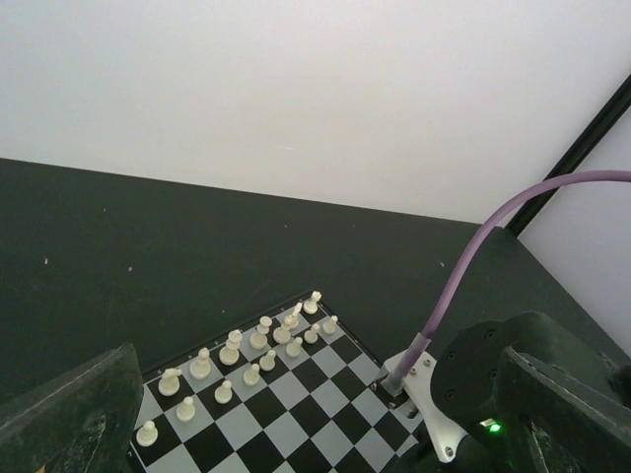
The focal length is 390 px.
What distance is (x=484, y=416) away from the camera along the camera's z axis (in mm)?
172

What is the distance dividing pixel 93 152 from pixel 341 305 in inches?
16.84

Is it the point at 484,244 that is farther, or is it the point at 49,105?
the point at 484,244

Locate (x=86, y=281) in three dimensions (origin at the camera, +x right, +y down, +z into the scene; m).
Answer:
(-0.251, 0.045, 0.418)

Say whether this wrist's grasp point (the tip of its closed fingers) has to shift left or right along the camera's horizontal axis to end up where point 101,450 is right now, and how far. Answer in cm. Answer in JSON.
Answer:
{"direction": "left", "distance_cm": 4.6}

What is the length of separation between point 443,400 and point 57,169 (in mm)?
582

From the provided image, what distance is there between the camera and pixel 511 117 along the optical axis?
2.439ft

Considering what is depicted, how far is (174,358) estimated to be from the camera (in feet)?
1.226

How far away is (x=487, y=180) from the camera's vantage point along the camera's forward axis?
0.845 metres

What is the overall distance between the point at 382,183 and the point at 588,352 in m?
0.604

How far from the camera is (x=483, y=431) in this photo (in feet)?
0.578

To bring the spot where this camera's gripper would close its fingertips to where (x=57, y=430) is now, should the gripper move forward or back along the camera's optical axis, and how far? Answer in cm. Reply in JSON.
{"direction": "back", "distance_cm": 2.9}

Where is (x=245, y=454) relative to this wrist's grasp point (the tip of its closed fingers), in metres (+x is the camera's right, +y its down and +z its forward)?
(-0.061, 0.151, 0.232)

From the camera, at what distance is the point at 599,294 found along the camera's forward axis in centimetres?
79.1

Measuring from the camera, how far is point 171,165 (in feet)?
2.021

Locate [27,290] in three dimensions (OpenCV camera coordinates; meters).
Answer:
(-0.293, 0.051, 0.387)

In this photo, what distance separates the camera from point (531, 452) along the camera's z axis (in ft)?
0.262

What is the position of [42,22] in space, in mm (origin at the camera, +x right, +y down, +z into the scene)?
(-323, -257, 452)

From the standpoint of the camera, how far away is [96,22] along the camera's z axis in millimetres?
465

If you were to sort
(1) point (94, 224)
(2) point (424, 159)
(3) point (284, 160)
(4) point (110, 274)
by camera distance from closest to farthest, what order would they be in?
(4) point (110, 274) < (1) point (94, 224) < (3) point (284, 160) < (2) point (424, 159)

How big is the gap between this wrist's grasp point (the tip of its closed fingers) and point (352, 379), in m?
0.353

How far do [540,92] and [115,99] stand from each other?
730 mm

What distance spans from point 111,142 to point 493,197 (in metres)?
0.779

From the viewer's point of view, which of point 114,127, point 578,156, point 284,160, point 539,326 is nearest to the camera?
point 539,326

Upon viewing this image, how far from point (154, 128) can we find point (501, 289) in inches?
25.69

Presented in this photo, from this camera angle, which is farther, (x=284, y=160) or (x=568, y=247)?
(x=568, y=247)

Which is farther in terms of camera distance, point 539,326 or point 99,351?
point 99,351
